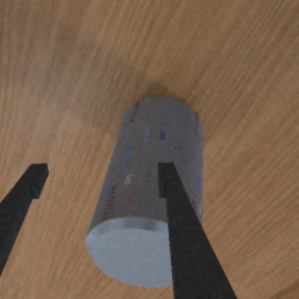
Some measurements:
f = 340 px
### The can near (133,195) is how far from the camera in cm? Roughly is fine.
About 19 cm from the camera.

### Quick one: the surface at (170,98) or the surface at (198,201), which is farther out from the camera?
The surface at (170,98) is deeper.

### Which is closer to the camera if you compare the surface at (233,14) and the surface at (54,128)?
The nearer one is the surface at (233,14).

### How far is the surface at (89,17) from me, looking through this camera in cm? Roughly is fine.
Roughly 23 cm from the viewpoint.

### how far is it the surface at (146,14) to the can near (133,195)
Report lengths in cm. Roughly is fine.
roughly 12 cm

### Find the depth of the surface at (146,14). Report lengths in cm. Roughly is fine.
22 cm, roughly.

